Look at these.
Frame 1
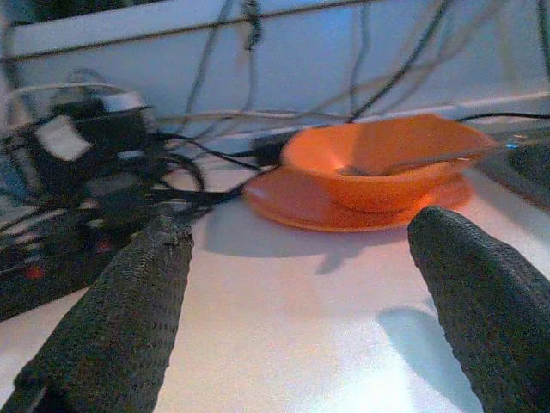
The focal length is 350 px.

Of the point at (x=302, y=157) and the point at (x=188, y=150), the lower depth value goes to the point at (x=302, y=157).
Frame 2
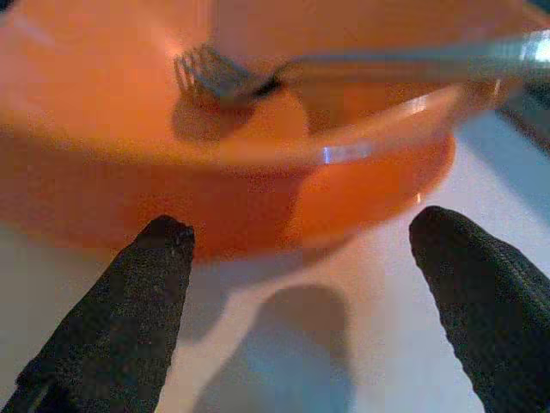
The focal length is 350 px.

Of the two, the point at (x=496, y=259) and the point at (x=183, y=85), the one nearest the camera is the point at (x=496, y=259).
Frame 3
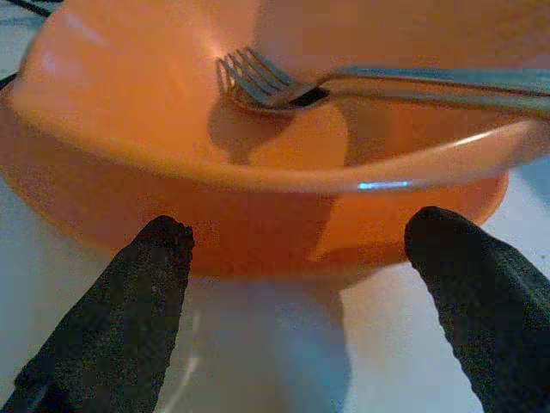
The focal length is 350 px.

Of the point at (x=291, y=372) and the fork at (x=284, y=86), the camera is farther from the fork at (x=284, y=86).
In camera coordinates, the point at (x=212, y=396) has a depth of 10.1 cm.
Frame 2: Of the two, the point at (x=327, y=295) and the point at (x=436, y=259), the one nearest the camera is the point at (x=436, y=259).
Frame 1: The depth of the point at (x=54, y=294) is 27.5 cm.
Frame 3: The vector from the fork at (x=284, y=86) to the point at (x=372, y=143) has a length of 5.0 cm.
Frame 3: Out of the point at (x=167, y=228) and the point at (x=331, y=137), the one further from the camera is the point at (x=331, y=137).
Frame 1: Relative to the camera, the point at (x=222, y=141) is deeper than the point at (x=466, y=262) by 46.5 cm.
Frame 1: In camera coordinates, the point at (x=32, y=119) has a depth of 51.1 cm.
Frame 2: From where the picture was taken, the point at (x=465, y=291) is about 7.7 cm away.
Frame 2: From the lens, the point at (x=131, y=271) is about 7.0 cm away.
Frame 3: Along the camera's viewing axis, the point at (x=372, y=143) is 14.6 cm out.
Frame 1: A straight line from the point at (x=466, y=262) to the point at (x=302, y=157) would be 28.8 cm long.
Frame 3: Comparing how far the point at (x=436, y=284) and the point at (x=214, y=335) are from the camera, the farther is the point at (x=214, y=335).
